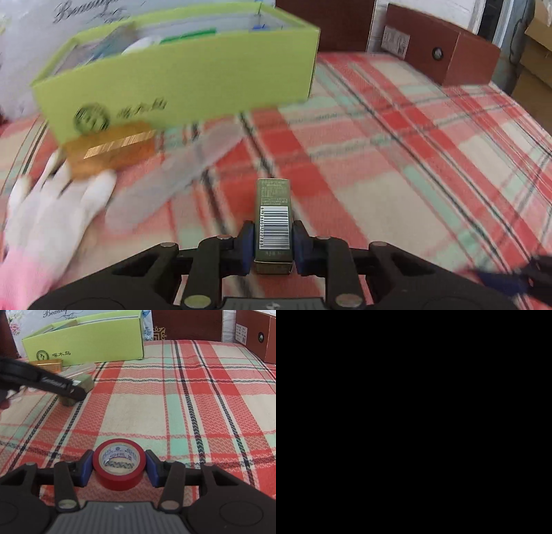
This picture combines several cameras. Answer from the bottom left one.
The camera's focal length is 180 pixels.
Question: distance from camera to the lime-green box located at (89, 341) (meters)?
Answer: 0.318

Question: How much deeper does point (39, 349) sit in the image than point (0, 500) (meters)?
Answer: 0.283

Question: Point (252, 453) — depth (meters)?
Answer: 0.161

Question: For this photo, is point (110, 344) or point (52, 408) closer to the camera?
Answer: point (52, 408)

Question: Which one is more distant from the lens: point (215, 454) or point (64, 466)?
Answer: point (215, 454)

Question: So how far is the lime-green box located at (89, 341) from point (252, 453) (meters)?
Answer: 0.336

